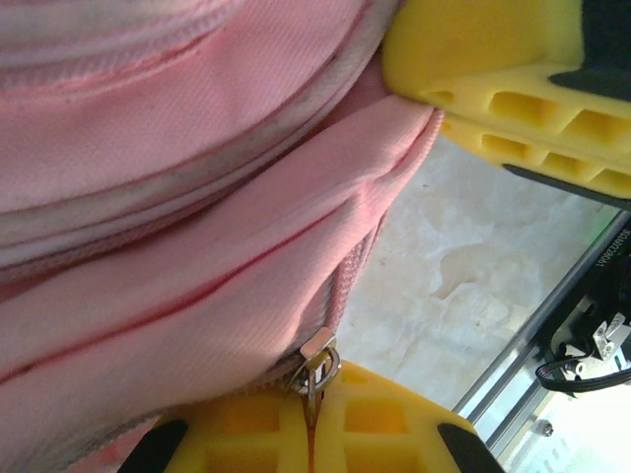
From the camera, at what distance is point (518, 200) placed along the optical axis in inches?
9.91

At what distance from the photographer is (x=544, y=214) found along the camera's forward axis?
0.264m

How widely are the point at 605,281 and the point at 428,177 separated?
0.185 m

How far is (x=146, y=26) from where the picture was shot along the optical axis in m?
0.061

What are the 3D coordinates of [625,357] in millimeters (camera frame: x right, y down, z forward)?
(276, 103, 335)

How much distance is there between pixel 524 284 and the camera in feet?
0.866

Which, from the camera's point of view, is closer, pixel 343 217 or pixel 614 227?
pixel 343 217

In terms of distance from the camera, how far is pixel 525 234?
0.848ft

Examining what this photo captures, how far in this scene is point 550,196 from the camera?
0.265 m

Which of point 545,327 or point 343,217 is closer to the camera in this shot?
point 343,217

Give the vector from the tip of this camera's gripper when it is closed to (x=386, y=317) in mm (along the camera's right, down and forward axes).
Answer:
(43, 10, 124)

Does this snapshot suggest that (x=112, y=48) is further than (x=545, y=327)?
No

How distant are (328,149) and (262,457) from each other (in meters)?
0.053

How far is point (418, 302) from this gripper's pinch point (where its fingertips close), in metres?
0.147

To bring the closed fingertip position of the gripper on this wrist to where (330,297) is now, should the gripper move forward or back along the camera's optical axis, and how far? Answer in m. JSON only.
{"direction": "back", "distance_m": 0.021}

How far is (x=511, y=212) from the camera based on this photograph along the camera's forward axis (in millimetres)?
250

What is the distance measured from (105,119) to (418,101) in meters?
0.057

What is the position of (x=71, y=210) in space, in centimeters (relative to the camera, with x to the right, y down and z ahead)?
(-4.0, -0.5, 6.5)

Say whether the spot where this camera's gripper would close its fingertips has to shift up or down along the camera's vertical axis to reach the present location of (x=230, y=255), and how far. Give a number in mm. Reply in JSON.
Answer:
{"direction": "up", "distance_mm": 32}

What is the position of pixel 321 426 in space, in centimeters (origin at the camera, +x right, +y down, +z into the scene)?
(0.2, 3.0, 6.3)

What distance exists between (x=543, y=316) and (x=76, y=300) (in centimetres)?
30.1

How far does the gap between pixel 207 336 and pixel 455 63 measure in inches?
2.44

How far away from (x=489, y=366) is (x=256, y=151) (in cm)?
24.8

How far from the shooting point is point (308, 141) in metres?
0.075

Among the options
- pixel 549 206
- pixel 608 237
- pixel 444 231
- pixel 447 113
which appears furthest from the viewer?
pixel 608 237

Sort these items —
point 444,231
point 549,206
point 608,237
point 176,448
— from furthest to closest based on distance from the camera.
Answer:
1. point 608,237
2. point 549,206
3. point 444,231
4. point 176,448

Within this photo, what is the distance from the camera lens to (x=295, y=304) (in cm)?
6.7
